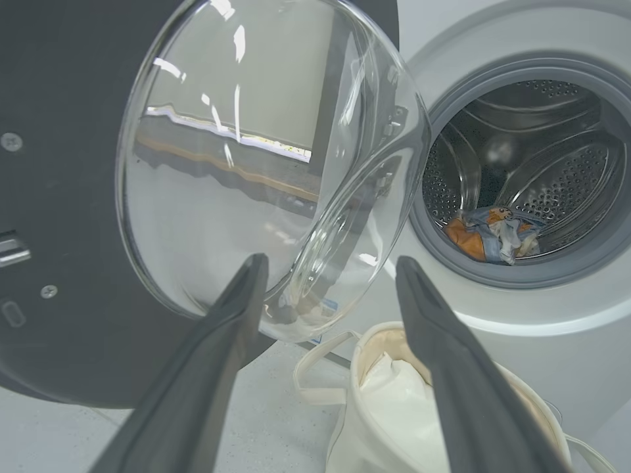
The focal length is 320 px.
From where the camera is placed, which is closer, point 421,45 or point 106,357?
point 106,357

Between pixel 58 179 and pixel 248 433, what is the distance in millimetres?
566

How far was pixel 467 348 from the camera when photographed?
0.07 meters

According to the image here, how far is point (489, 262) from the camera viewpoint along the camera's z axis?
56.9 cm

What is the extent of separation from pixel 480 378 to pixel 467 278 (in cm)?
54.1

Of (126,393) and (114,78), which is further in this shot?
(126,393)

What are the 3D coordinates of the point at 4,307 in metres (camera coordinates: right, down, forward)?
(-0.148, 0.034, 0.159)

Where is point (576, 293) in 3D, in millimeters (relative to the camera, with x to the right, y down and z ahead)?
(410, 90, 475)

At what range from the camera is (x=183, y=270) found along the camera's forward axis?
0.21 metres

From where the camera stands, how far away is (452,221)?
62.6 centimetres

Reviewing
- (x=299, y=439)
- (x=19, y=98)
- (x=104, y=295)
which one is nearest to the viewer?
(x=19, y=98)

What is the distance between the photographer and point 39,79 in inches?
5.29

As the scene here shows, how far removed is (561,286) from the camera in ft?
1.58

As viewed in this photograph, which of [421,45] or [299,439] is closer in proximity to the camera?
[421,45]

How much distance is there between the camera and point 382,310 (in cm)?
62.0

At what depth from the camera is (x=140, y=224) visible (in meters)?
0.19

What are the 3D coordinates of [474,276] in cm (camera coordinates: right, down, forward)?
(27.1, 7.0, 53.7)

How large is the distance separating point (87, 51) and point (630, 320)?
0.67 m

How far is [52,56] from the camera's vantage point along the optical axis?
13.5 cm

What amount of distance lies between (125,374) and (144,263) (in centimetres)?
8.7

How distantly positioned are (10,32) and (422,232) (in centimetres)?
52.5

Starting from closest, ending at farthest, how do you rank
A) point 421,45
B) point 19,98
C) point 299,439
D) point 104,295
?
point 19,98
point 104,295
point 421,45
point 299,439

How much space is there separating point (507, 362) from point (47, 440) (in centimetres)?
76.9
